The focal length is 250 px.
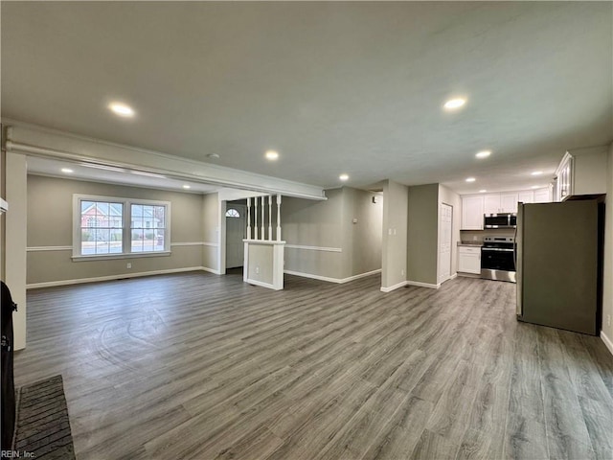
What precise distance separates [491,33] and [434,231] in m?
5.13

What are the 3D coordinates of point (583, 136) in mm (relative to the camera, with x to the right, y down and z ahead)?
(3237, -1090, 2928)

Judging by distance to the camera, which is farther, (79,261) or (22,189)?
(79,261)

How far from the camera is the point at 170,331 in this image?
3.40m

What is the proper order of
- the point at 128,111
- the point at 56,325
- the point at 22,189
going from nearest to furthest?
the point at 128,111
the point at 22,189
the point at 56,325

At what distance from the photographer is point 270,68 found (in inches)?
67.5

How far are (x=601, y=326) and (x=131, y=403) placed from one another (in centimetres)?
553

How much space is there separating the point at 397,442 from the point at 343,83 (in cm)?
254

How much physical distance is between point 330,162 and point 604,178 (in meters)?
3.61

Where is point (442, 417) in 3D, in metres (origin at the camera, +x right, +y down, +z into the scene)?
(1.03, 1.41, 1.88)

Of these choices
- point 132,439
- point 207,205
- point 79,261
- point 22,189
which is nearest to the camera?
point 132,439

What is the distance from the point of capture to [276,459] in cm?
152

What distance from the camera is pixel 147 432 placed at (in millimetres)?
1714

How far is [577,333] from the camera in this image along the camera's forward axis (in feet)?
11.5

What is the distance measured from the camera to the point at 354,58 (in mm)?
1608

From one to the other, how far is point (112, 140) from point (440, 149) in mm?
4265

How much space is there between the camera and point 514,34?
4.58ft

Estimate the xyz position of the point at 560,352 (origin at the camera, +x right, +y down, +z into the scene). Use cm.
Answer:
(298, 143, 294)

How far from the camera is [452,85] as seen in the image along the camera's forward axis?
75.0 inches

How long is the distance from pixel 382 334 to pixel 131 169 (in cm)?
415

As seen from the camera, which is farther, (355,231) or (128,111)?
(355,231)

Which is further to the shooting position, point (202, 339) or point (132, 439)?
point (202, 339)

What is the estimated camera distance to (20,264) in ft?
9.41
